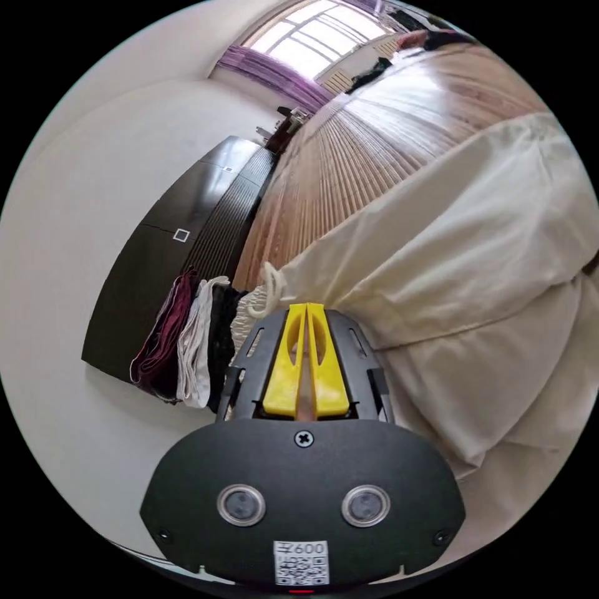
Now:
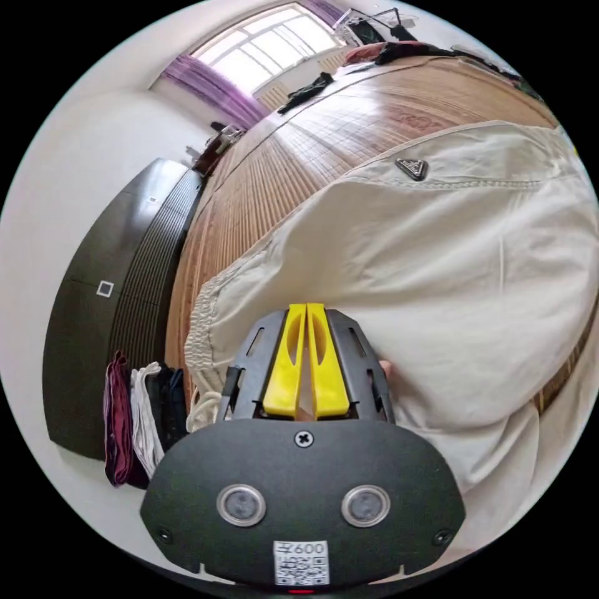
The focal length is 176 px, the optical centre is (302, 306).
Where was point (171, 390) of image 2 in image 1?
[233, 307]
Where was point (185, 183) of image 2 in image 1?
[258, 158]
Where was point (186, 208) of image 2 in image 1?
[261, 179]
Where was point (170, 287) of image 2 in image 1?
[242, 243]
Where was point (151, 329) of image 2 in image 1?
[220, 274]
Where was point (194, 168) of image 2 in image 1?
[266, 147]
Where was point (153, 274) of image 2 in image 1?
[228, 229]
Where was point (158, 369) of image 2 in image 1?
[227, 282]
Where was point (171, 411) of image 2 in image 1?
[227, 324]
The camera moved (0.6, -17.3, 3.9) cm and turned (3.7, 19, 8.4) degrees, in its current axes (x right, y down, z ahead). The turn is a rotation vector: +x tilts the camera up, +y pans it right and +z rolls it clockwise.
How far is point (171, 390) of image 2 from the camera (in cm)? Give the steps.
Same point in image 1: (233, 307)
Lens distortion: too large to triangulate
Depth by eye: about 40.7 cm
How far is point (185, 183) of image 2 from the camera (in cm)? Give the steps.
Same point in image 1: (258, 158)
Lens distortion: too large to triangulate
Depth by eye: about 139.9 cm
